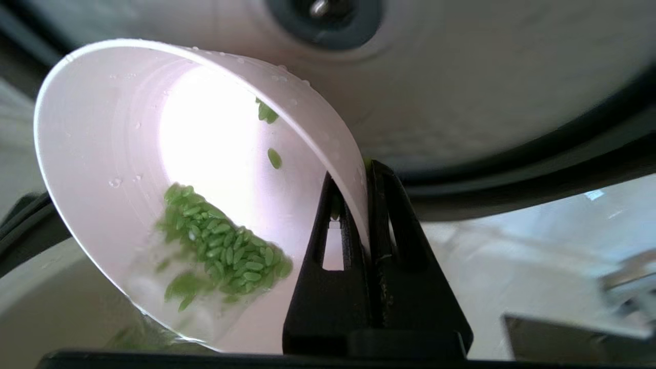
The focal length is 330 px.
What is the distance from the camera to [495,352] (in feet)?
1.379

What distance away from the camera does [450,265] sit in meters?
0.472

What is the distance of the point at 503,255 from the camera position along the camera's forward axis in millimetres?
496

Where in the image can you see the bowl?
[154,169]
